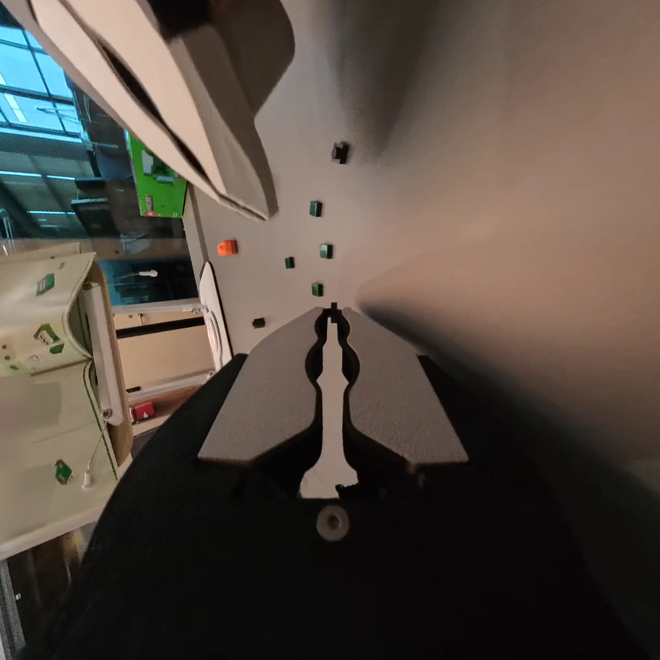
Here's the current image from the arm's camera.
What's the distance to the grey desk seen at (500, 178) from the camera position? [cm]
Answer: 8.2 centimetres.
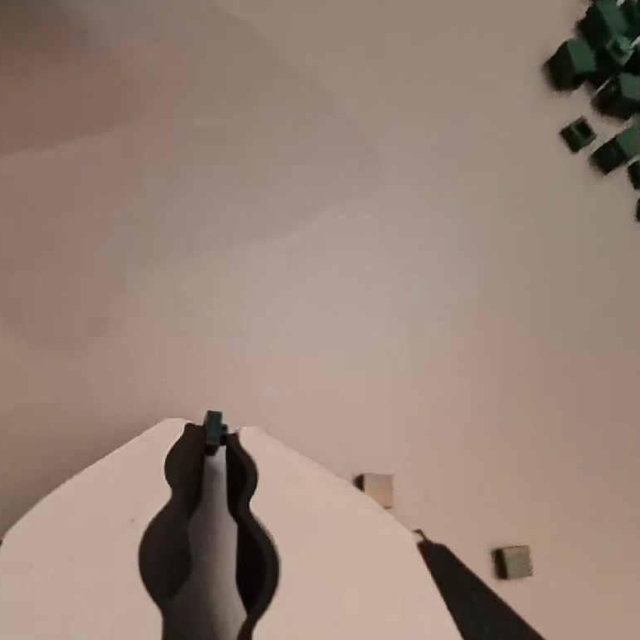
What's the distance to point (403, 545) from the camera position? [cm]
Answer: 9.2 centimetres.
